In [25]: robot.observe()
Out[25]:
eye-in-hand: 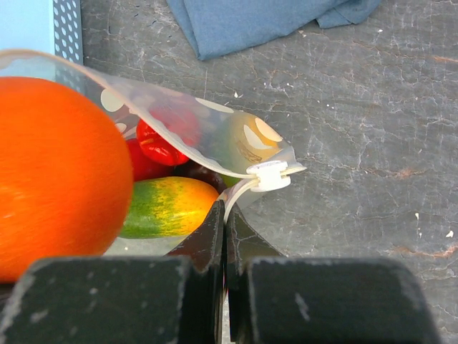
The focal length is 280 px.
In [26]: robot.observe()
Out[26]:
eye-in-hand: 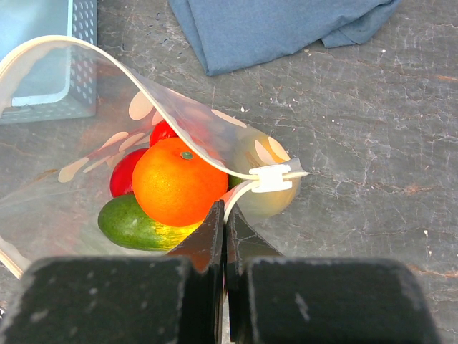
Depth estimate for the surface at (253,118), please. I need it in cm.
38.3
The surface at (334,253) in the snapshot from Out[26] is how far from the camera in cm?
34.9
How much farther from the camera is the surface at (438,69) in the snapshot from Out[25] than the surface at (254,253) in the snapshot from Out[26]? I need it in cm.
29.7
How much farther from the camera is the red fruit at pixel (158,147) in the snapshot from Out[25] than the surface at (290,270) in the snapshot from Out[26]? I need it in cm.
23.5
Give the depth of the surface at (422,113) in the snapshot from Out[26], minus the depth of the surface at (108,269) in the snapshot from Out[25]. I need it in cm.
34.5
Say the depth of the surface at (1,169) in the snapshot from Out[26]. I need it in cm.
37.9
